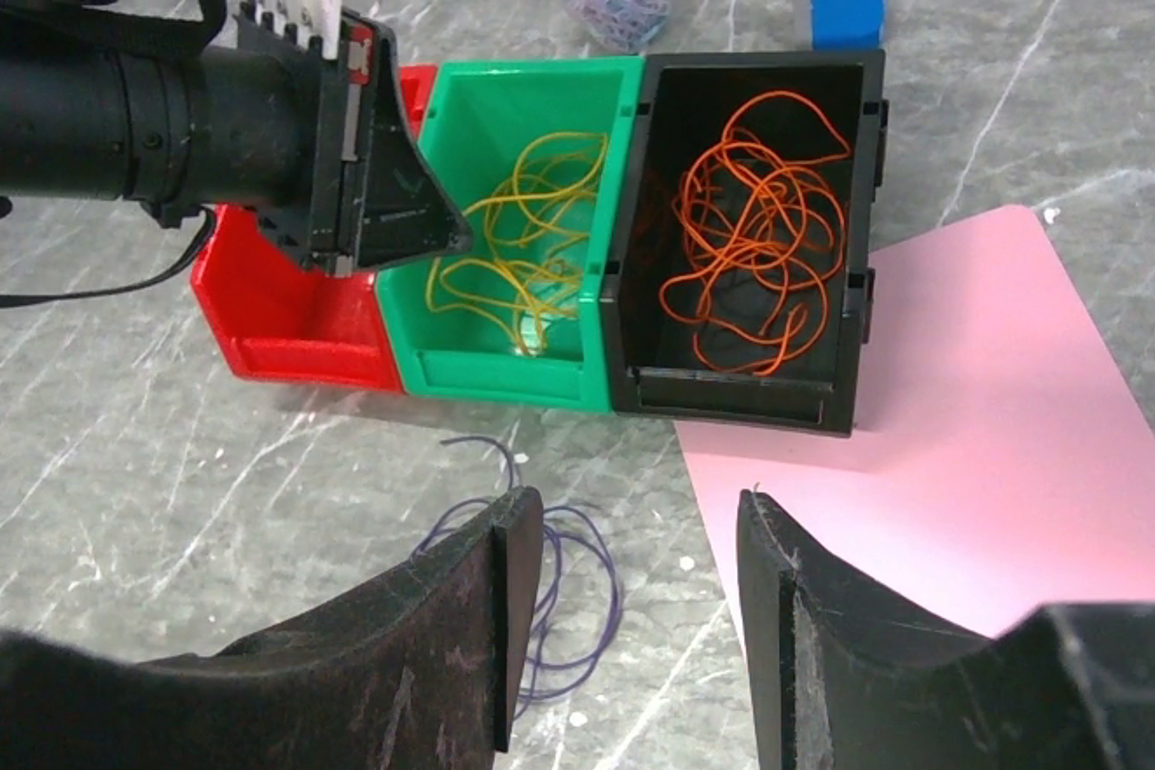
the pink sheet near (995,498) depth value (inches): 14.4
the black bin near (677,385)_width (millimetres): 117
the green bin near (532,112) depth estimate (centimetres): 43.3
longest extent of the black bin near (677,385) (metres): 0.183
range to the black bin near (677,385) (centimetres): 37.2
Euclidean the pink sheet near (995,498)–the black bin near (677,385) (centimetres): 16.3
